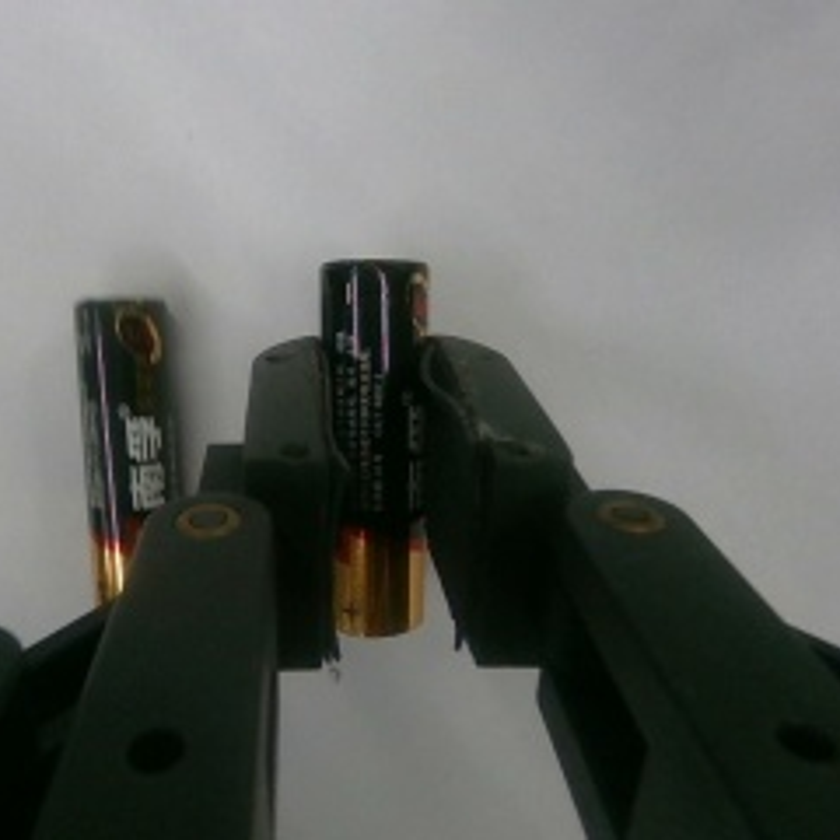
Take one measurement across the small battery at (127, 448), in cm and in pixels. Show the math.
Actual size ≈ 1.3 cm
Edge pixels: (87, 451), (178, 445)
Size in the image = √((178 − 87)² + (451 − 445)²) = 91 px
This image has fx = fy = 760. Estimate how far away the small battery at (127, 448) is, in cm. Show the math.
Distance from the camera = focal length × actual size ÷ size in the image = 760 × 1.3 ÷ 91 = 10.9 cm
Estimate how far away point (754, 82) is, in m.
0.109
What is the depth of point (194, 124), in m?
0.120
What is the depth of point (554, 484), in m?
0.077
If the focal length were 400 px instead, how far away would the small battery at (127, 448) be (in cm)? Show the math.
Distance from the camera = focal length × actual size ÷ size in the image = 400 × 1.3 ÷ 91 = 5.7 cm
